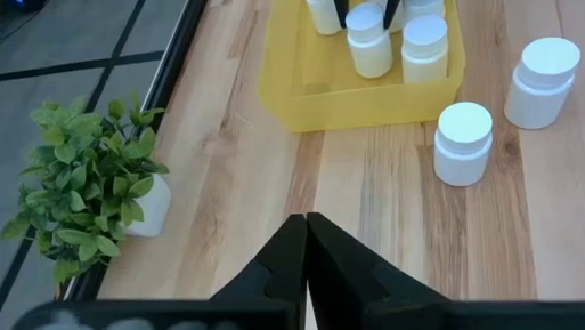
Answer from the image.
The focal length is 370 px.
Q1. Which is farther out, pixel [481, 207] or pixel [82, 93]? Reply in plain English.
A1. I'd go with pixel [82, 93].

Q2. Is the separation between pixel [376, 31] and the camera under 150 mm?
A2. no

Q3. Checking: how far is pixel [87, 49] from my camera right now? In millimeters, please. Reply in plain English.
A3. Maybe 2279 mm.

Q4. How much more remote from the camera is pixel [396, 61] than pixel [448, 99]? In millimeters, please. Reply in plain English.
A4. 83 mm, approximately.

Q5. For this image, determine the depth of pixel [488, 131]. In millimeters, please. Reply in plain English.
A5. Estimated at 262 mm.

Q6. Not the pixel distance, the real one: how far is pixel [396, 61] from pixel [481, 207]? In millimeters, please. Reply in plain English.
A6. approx 182 mm

Q7. What's the as-the-crow-flies distance from pixel [82, 93] to pixel [87, 49]? In millimeters, please. Reply in plain English.
A7. Straight line: 404 mm.

